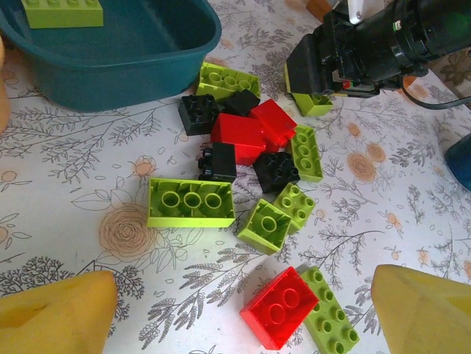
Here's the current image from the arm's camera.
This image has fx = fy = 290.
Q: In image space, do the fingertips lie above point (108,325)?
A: Yes.
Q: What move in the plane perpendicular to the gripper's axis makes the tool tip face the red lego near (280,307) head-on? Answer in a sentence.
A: It needs 1.1 in to the right and 3.7 in down.
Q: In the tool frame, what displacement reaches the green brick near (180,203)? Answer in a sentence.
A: The TCP reaches the green brick near (180,203) after a tool-frame translation of 1.8 in to the left, 1.5 in down and 4.5 in forward.
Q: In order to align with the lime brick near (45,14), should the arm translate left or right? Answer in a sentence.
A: That's left.
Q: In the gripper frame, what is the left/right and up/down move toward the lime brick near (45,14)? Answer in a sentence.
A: To line the gripper up with the lime brick near (45,14) in its own frame, it should move 6.9 in to the left and 3.6 in up.
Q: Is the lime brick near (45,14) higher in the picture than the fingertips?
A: Yes.
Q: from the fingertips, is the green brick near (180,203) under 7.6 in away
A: Yes
